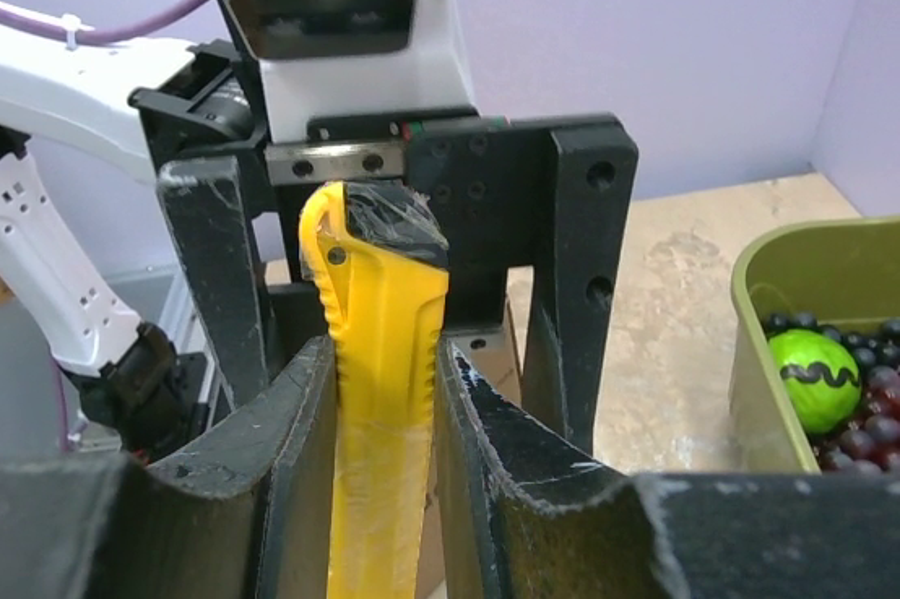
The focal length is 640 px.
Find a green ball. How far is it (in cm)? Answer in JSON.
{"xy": [819, 370], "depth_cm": 45.8}
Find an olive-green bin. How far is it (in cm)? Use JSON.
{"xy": [829, 268], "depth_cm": 49.9}
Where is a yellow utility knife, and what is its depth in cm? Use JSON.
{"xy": [374, 249], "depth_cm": 12.9}
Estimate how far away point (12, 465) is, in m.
0.035
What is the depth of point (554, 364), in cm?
17.8
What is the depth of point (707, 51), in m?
0.704
